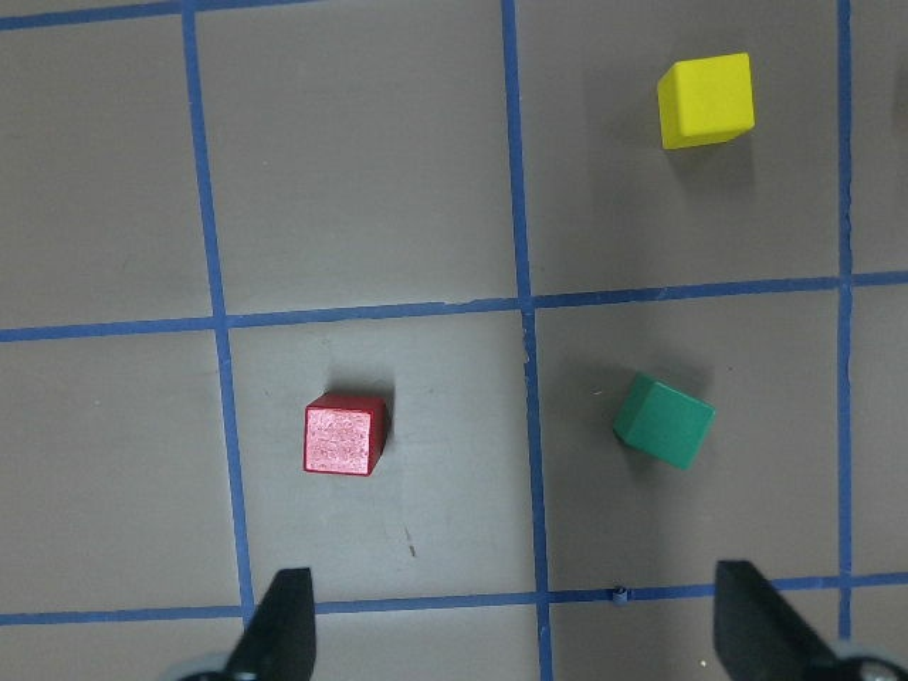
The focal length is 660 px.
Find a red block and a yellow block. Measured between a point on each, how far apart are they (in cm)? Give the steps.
Red block: at (345, 424), depth: about 47.5 cm
Yellow block: at (704, 92), depth: about 44.5 cm
Offset in the image plane: about 33.7 cm
Depth offset = 47.5 - 44.5 = 3.0 cm
Distance = sqrt(offset in the image plane^2 + depth offset^2) = sqrt(33.7^2 + 3.0^2) = 33.8 cm
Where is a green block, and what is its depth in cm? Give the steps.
Pixel: (660, 422)
Edge pixels: (624, 404), (703, 440)
Span in pixels = sqrt((703 - 624)^2 + (440 - 404)^2) = 87 px
Physical span: about 6.0 cm
Distance from the camera = focal length * physical span / span in pixels = 660 * 6.0 / 87 = 45.5 cm
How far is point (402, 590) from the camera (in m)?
0.542
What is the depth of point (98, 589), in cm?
54.8
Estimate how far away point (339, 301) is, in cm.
51.8
